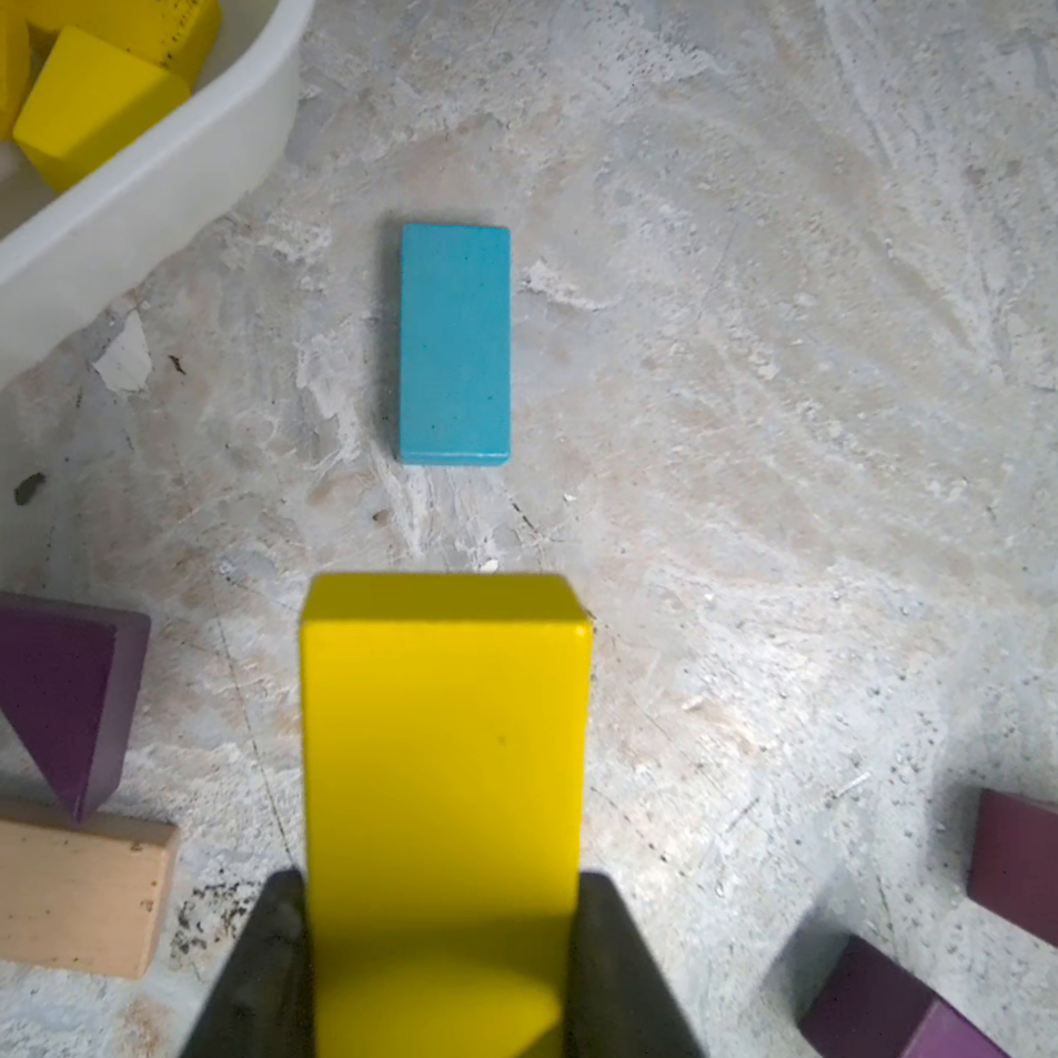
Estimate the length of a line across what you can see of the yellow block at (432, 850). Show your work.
Physical size ~ 2.8 cm
Edge pixels: (306, 850), (578, 850)
Size in the image = 578 - 306 = 272 px
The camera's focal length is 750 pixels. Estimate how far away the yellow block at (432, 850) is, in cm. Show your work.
Distance from the camera = focal length * physical size / size in the image = 750 * 2.8 / 272 = 7.7 cm
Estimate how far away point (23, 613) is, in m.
0.168
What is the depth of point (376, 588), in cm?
7.8
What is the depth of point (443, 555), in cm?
20.5
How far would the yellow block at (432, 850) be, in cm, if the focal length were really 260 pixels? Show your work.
Distance from the camera = focal length * physical size / size in the image = 260 * 2.8 / 272 = 2.7 cm
